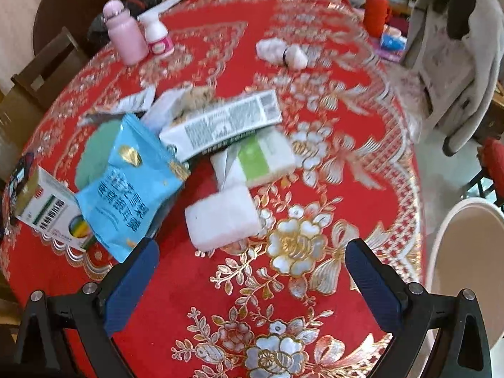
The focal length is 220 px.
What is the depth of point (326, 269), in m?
0.165
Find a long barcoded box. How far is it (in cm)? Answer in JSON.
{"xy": [225, 127], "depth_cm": 20.3}
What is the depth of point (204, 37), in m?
0.417
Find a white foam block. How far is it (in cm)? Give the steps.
Location: (223, 217)
Edges: (187, 231), (255, 206)
Span in pixels = √((255 − 187)² + (231 − 206)²) = 72 px
Actual span ≈ 5.7 cm
Depth = focal length × actual span / span in pixels = 220 × 5.7 / 72 = 17.4 cm
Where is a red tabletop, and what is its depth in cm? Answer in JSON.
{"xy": [318, 318], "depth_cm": 14.6}
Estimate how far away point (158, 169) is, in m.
0.167
